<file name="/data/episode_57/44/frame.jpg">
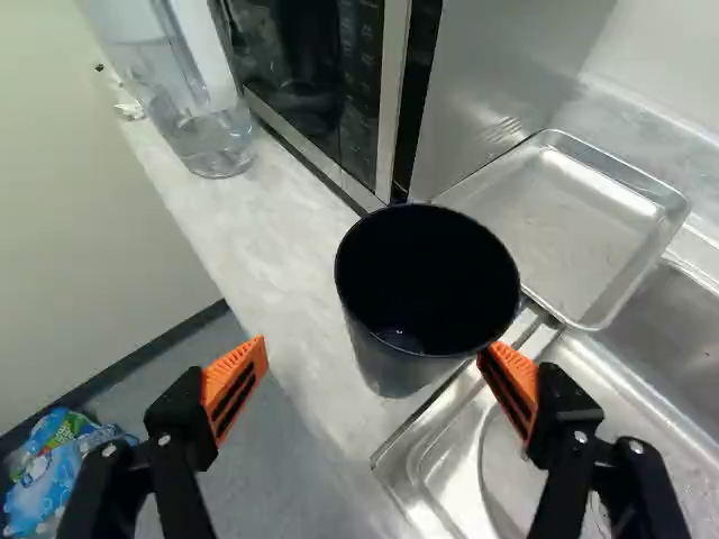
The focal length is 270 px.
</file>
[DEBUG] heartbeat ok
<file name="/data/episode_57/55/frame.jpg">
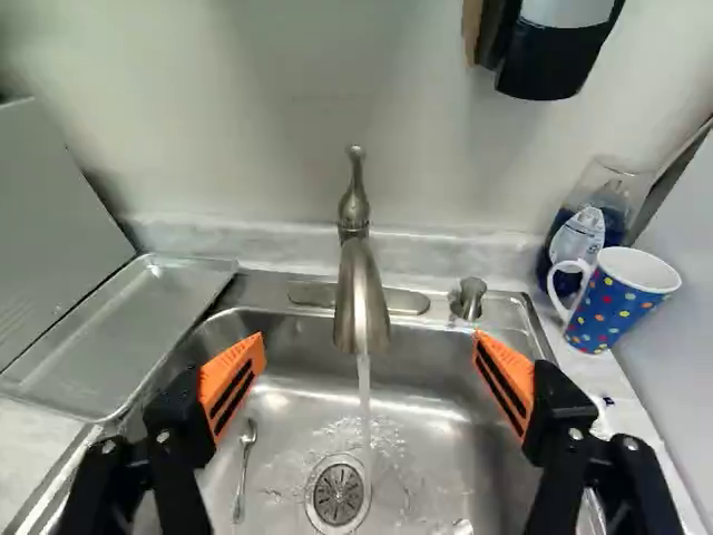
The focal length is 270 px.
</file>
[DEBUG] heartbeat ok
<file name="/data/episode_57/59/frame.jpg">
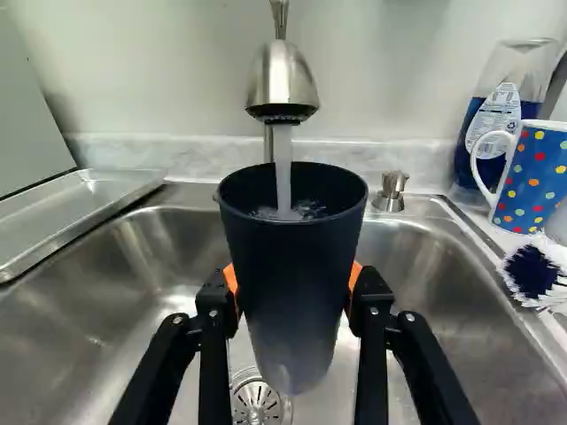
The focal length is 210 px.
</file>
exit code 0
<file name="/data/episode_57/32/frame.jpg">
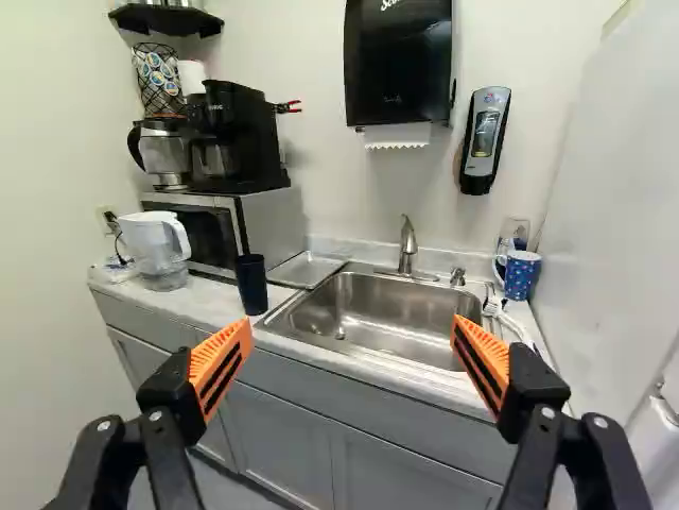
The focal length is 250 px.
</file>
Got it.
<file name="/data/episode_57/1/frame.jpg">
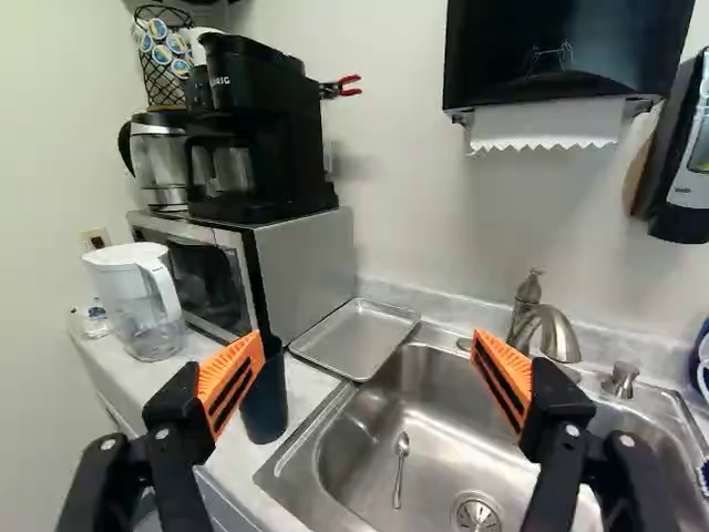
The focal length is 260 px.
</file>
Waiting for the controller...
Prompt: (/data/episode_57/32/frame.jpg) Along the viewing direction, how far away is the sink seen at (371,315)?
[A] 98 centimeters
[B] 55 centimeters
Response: A

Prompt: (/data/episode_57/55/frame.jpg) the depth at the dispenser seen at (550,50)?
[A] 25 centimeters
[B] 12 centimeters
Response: A

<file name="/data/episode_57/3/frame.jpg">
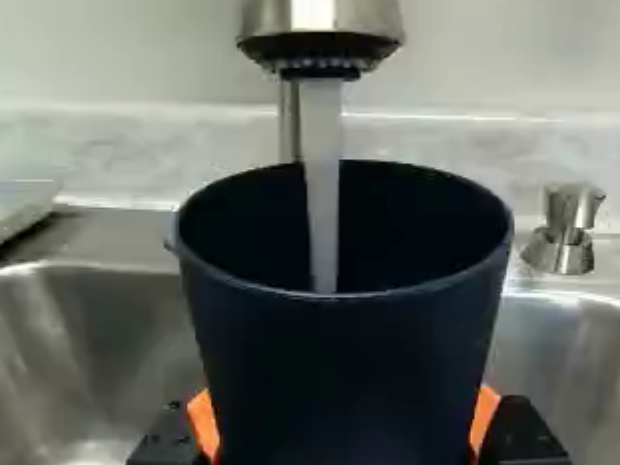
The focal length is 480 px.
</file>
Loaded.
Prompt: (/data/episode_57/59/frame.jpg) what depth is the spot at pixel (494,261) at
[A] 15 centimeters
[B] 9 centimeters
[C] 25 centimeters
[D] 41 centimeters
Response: C

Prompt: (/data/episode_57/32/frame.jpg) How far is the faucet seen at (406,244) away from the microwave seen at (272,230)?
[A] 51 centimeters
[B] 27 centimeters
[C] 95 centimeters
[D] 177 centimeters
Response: A

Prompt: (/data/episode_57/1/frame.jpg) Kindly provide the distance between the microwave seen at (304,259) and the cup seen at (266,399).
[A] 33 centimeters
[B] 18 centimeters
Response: A

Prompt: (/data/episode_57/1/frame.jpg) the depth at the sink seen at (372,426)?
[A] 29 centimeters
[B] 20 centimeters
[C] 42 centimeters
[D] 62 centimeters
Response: D

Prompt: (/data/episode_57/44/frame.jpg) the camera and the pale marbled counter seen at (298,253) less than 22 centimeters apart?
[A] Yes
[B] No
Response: B

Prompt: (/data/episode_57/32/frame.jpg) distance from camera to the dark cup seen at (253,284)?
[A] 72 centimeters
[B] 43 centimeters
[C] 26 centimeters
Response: A

